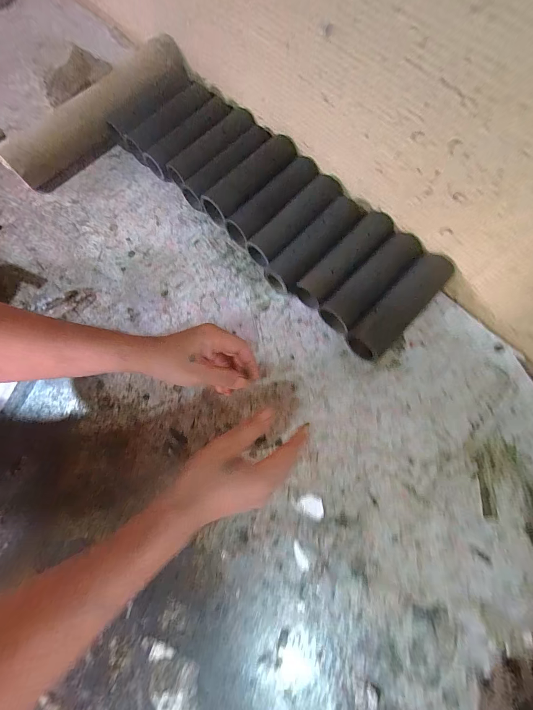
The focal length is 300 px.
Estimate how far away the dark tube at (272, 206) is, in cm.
51.9
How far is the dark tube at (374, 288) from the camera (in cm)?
46.1
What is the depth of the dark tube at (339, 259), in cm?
47.9
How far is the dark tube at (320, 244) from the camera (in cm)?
48.8
